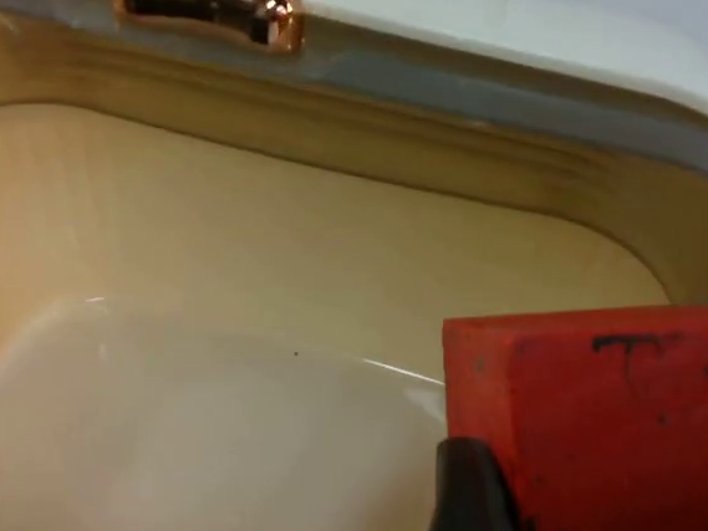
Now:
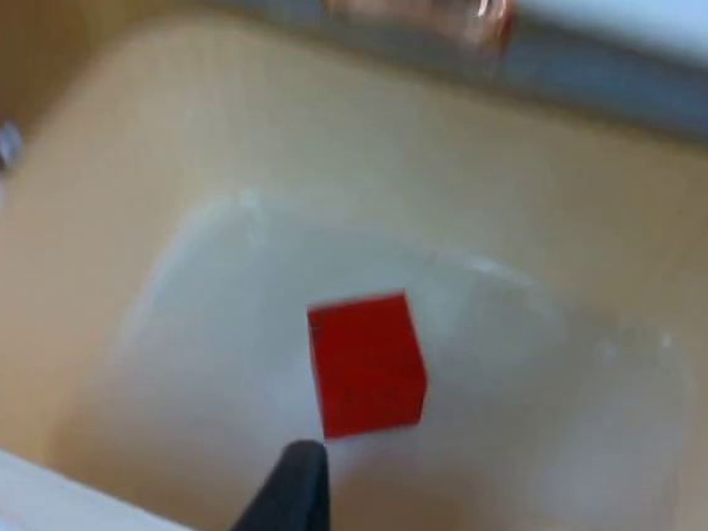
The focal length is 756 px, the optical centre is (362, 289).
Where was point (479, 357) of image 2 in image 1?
[337, 441]
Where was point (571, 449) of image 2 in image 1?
out of view
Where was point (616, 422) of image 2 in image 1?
hidden
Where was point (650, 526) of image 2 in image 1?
out of view
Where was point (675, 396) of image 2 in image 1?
hidden
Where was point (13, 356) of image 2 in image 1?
out of view
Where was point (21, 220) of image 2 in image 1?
out of view
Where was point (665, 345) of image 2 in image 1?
hidden
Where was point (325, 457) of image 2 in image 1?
on the gripper
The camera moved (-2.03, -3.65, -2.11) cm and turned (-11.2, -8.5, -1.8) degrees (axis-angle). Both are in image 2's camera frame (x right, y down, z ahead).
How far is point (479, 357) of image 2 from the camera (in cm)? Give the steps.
Same point in image 1: (337, 441)
Lens distortion: small
Without the rotation = (337, 441) rotated by (11.2, 8.5, 1.8) degrees = (447, 292)
Shift in y = 292 - 357 = -65 px
Pixels from centre = 292 - 289 = 3 px
Depth = (focal length * move down - pixels from centre * move ahead) / shift = (756 * (-3.65) - 3 * (-2.11)) / (-65) = (-2759.4 - (-6.33)) / (-65) = -2753.07 / (-65) = 42.4 cm
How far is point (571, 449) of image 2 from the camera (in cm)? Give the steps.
Same point in image 1: out of view, so can't triangulate
Depth by eye ≈ 39.9 cm
